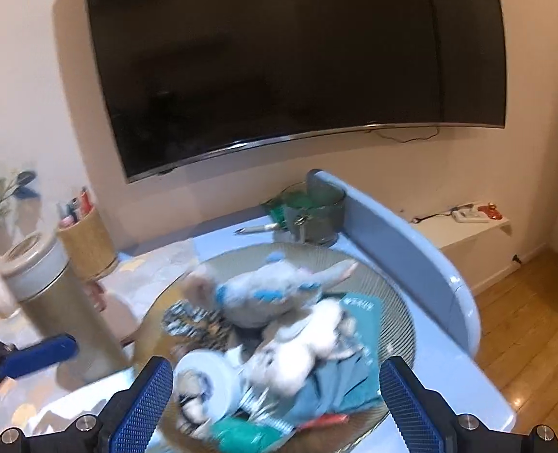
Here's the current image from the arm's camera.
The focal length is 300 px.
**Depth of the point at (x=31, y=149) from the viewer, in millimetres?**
~396 millimetres

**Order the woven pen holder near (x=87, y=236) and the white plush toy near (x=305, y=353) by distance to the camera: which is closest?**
The white plush toy

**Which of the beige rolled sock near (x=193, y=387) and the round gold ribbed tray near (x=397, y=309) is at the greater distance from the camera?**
The round gold ribbed tray

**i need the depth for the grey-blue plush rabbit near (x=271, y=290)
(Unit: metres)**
~0.199 metres

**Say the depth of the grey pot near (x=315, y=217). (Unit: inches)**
~17.2 inches

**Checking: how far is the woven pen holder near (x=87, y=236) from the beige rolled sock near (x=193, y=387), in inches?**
~14.3 inches

